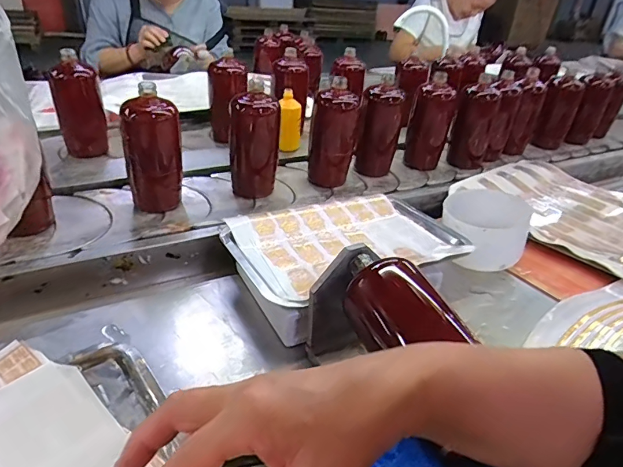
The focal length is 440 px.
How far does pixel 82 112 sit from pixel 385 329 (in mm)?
738

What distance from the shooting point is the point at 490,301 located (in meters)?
0.602

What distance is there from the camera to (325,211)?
67.7cm

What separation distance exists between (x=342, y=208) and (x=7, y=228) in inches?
17.39

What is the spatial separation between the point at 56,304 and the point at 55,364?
0.510 ft

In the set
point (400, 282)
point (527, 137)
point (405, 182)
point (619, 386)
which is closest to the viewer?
point (619, 386)

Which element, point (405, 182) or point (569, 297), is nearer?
point (569, 297)

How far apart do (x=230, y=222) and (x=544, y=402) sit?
472mm

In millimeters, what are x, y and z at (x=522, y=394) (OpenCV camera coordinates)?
(107, 82, 222)

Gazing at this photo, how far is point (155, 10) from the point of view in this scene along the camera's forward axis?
1.435 m

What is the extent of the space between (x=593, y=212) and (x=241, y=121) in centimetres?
69.0

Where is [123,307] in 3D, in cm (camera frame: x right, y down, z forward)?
(-23.7, 9.3, 55.0)

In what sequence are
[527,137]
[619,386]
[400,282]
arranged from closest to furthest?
[619,386] → [400,282] → [527,137]

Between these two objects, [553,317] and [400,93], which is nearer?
[553,317]

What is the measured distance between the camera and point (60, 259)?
1.822 ft

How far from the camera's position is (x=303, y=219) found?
0.654 m

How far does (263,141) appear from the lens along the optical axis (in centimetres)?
74.1

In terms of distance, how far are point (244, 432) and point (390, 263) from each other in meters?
0.248

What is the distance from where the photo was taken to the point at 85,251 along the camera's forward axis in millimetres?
575

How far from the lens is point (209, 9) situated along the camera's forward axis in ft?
5.063

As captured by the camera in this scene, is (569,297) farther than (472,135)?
No

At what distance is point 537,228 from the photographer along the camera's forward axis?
77.2cm

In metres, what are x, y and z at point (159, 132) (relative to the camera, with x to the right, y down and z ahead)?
(-0.226, -0.151, 0.653)
